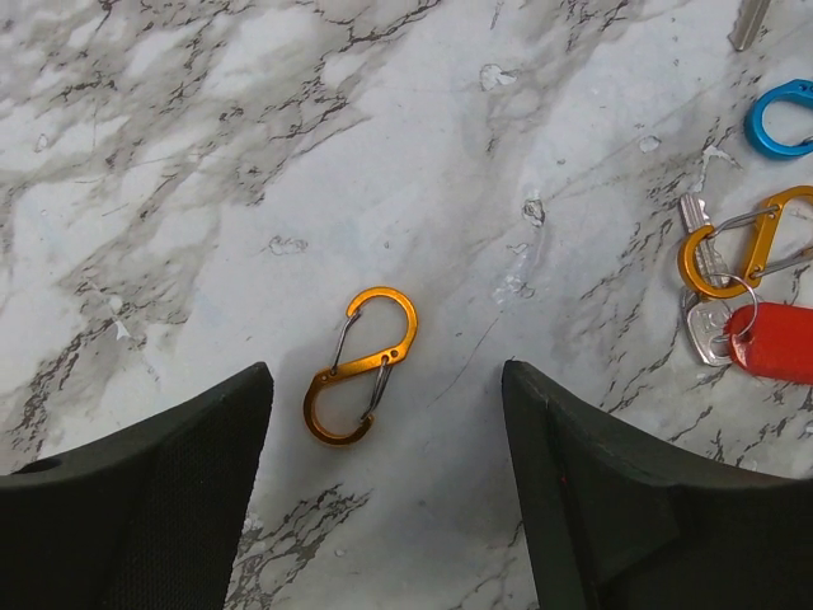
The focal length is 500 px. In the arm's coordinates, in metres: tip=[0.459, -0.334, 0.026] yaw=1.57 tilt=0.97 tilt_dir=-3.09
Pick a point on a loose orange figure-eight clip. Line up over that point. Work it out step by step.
Loose orange figure-eight clip: at (361, 366)
Where the gripper would land: (388, 373)
Gap right in the image ≈ -0.008 m
Gap up in the image ≈ 0.002 m
Image right, in the arm's axes = (cos(yaw), sin(yaw)) = (cos(1.57), sin(1.57)) = (0.001, 1.000)
Image up, in the arm's axes = (-sin(yaw), cos(yaw)) = (-1.000, 0.001)
Move = gap right * image right + gap up * image up = -0.008 * (0.001, 1.000) + 0.002 * (-1.000, 0.001) = (-0.002, -0.008) m
Target = tip + move = (0.459, -0.334) + (-0.002, -0.008) = (0.457, -0.342) m
Distance to move = sqrt((-0.002)^2 + (-0.008)^2) = 0.008 m
Lined up before the move (within 0.02 m)? 0.008 < 0.02, so yes
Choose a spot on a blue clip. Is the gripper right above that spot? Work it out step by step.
Blue clip: at (781, 118)
Where the gripper would land: (388, 373)
Gap right in the image ≈ 0.122 m
Gap up in the image ≈ 0.076 m
Image right, in the arm's axes = (cos(yaw), sin(yaw)) = (cos(1.57), sin(1.57)) = (0.001, 1.000)
Image up, in the arm's axes = (-sin(yaw), cos(yaw)) = (-1.000, 0.001)
Move = gap right * image right + gap up * image up = 0.122 * (0.001, 1.000) + 0.076 * (-1.000, 0.001) = (-0.076, 0.122) m
Target = tip + move = (0.459, -0.334) + (-0.076, 0.122) = (0.383, -0.212) m
Distance to move = sqrt((-0.076)^2 + 0.122^2) = 0.144 m
Lined up (within 0.02 m)? 0.144 >= 0.02, so no
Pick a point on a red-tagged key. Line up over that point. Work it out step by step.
Red-tagged key: at (764, 342)
Where the gripper would land: (388, 373)
Gap right in the image ≈ 0.111 m
Gap up in the image ≈ 0.008 m
Image right, in the arm's axes = (cos(yaw), sin(yaw)) = (cos(1.57), sin(1.57)) = (0.001, 1.000)
Image up, in the arm's axes = (-sin(yaw), cos(yaw)) = (-1.000, 0.001)
Move = gap right * image right + gap up * image up = 0.111 * (0.001, 1.000) + 0.008 * (-1.000, 0.001) = (-0.008, 0.111) m
Target = tip + move = (0.459, -0.334) + (-0.008, 0.111) = (0.451, -0.223) m
Distance to move = sqrt((-0.008)^2 + 0.111^2) = 0.111 m
Lined up before the move (within 0.02 m)? 0.111 >= 0.02, so no
